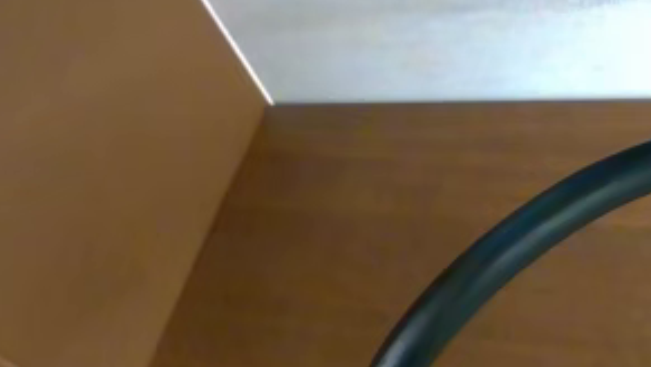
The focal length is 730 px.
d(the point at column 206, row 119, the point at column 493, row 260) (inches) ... 29
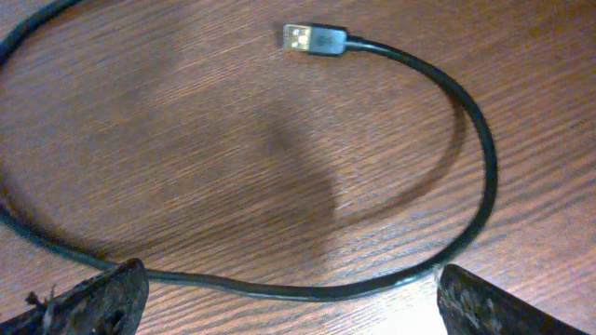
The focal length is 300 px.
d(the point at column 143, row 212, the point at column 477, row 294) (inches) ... 6
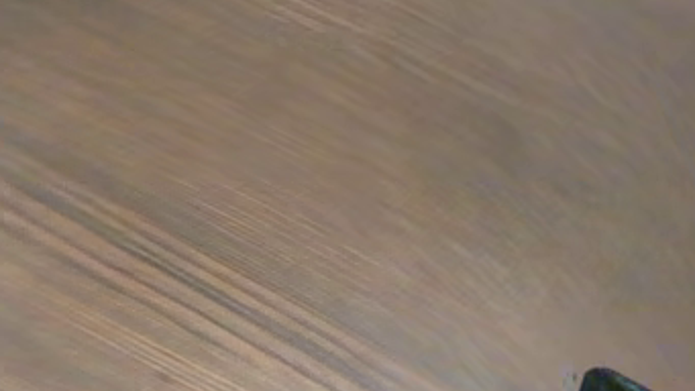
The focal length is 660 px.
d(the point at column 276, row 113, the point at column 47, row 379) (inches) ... 7
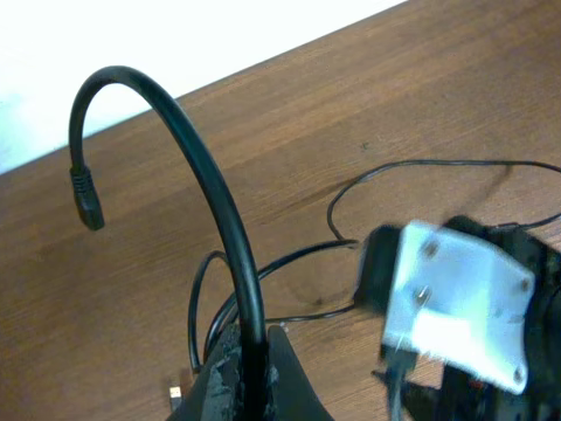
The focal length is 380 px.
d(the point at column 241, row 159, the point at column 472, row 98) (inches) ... 14
